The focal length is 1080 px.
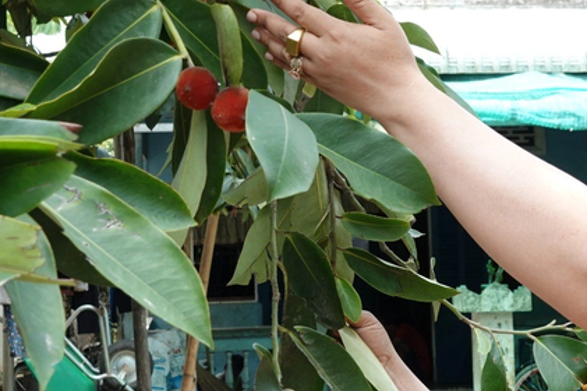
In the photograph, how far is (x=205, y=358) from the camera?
7.66 meters

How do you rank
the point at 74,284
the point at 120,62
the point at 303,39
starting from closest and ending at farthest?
the point at 74,284, the point at 120,62, the point at 303,39

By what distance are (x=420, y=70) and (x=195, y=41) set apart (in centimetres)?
30

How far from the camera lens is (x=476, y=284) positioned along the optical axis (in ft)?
26.9

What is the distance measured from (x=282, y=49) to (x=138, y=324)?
1359 millimetres

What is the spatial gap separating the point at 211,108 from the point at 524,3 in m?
5.84

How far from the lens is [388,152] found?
0.79 metres

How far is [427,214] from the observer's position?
23.8ft

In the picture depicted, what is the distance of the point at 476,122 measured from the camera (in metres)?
0.90

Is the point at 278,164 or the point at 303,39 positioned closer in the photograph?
the point at 278,164

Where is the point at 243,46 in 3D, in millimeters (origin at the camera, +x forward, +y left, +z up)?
(792, 37, 110)

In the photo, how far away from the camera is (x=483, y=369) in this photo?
1.08 metres

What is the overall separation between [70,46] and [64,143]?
0.18m

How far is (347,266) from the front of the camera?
97 centimetres

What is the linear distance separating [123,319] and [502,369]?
22.0 ft

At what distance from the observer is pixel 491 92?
17.1 feet

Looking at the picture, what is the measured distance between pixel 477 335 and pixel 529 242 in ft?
1.00

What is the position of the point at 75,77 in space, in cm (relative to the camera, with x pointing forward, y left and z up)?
(60, 12, 7)

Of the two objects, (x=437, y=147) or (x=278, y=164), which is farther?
(x=437, y=147)

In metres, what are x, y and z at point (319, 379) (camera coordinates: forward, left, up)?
(0.88, -0.02, -0.15)

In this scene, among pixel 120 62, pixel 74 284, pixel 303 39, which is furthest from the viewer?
pixel 303 39

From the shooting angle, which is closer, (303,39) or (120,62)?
(120,62)

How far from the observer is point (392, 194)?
0.79 m
